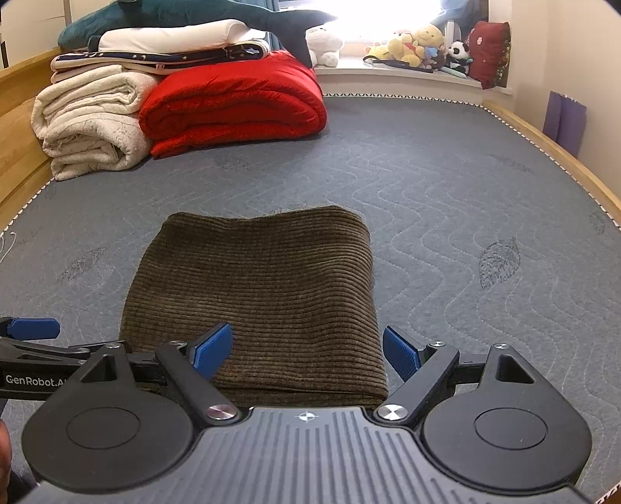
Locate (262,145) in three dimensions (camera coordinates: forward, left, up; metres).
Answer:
(0.820, 0.125, 0.330)

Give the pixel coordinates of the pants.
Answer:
(257,294)

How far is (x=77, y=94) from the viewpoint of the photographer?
0.713 m

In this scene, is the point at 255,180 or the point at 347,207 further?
the point at 255,180

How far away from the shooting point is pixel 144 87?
2.494 feet

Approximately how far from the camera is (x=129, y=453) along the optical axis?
3.9 centimetres

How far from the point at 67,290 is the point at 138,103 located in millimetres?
683

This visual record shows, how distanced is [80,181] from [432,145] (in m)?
1.233

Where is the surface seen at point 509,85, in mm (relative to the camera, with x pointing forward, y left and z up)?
(1062, -1059, 895)

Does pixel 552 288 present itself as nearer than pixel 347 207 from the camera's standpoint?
Yes

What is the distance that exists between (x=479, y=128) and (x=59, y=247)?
1.409m

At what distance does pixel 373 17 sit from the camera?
141.5cm

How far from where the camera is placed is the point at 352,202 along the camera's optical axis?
557 mm

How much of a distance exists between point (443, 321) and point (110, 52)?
1.244 m

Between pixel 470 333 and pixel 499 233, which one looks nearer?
pixel 470 333

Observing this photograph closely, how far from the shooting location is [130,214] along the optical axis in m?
0.613

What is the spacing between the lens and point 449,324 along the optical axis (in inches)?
13.20

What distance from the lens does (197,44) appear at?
71.2 cm
